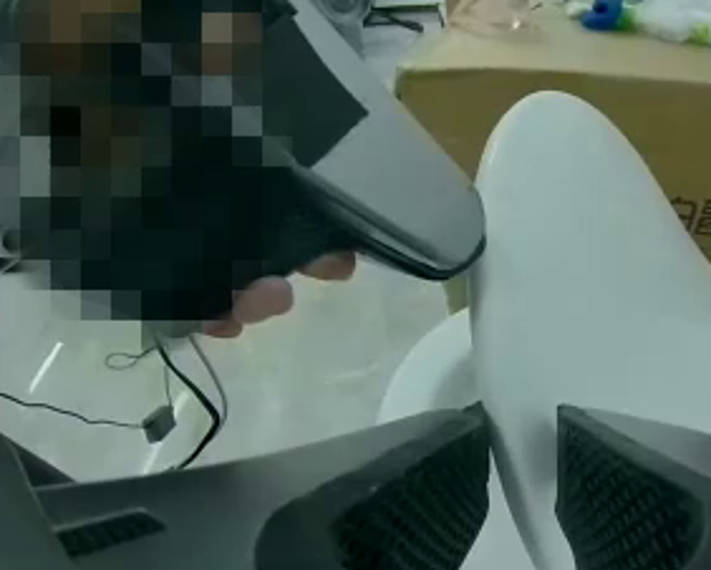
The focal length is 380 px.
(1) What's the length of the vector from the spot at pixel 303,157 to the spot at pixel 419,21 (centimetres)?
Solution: 374.5
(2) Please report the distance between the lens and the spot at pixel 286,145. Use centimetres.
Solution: 7.9
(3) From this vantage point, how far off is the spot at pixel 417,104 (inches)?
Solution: 20.2
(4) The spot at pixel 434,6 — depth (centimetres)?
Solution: 314.6
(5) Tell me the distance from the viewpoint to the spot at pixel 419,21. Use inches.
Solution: 117.6
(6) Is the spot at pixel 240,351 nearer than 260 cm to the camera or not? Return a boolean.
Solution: True
